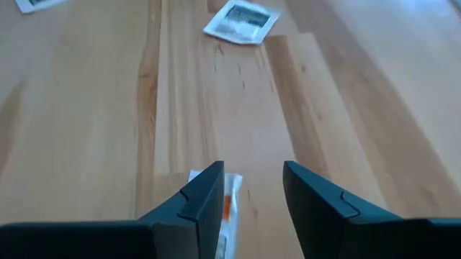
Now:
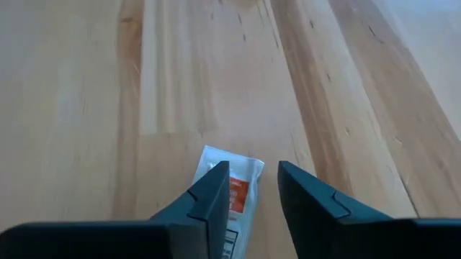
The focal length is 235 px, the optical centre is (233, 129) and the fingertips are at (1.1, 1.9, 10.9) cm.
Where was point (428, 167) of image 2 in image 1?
[416, 198]
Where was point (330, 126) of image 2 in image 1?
[323, 163]
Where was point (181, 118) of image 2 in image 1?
[189, 160]
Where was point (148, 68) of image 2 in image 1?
[162, 116]
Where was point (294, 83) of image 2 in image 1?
[287, 122]
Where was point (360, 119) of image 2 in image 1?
[350, 155]
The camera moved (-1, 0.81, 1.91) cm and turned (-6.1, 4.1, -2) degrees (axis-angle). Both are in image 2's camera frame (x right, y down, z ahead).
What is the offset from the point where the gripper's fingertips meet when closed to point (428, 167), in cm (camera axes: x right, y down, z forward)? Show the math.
Same point in image 1: (416, 198)
Lens distortion: small
Without the rotation = (416, 198) rotated by (6.1, -4.1, 2) degrees = (384, 174)
Parallax in x = 384 − 428 = -44 px
Pixels from centre = 384 − 233 = 151 px
Depth = (focal length × move right − pixels from centre × move ahead) ÷ parallax = (235 × (-1) − 151 × 1.91) ÷ (-44) = (-235 − 288.41) ÷ (-44) = -523.41 ÷ (-44) = 11.9 cm
Right of the camera = (x − centre x) × depth ÷ focal length = (428 − 233) × 11.9 ÷ 235 = 9.9 cm
Down from the camera = (y − centre y) × depth ÷ focal length = (167 − 129) × 11.9 ÷ 235 = 1.9 cm
Offset = (right, down, depth) − fingertips = (9.9, 1.9, 11.9) − (1.1, 1.9, 10.9) = (8.8, 0.0, 1.0) cm
Is that point where the fingertips would close? no
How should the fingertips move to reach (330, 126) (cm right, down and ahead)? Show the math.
Same point in image 1: (323, 163)
Lens distortion: small
Without the rotation = (323, 163) rotated by (6.1, -4.1, 2) degrees = (303, 140)
Parallax in x = 303 − 330 = -27 px
Pixels from centre = 303 − 233 = 70 px
Depth = (focal length × move right − pixels from centre × move ahead) ÷ parallax = (235 × (-1) − 70 × 1.91) ÷ (-27) = (-235 − 133.7) ÷ (-27) = -368.7 ÷ (-27) = 13.7 cm
Right of the camera = (x − centre x) × depth ÷ focal length = (330 − 233) × 13.7 ÷ 235 = 5.7 cm
Down from the camera = (y − centre y) × depth ÷ focal length = (126 − 129) × 13.7 ÷ 235 = -0.2 cm
Offset = (right, down, depth) − fingertips = (5.7, -0.2, 13.7) − (1.1, 1.9, 10.9) = (4.6, -2.1, 2.8) cm
Is that point where the fingertips would close? no
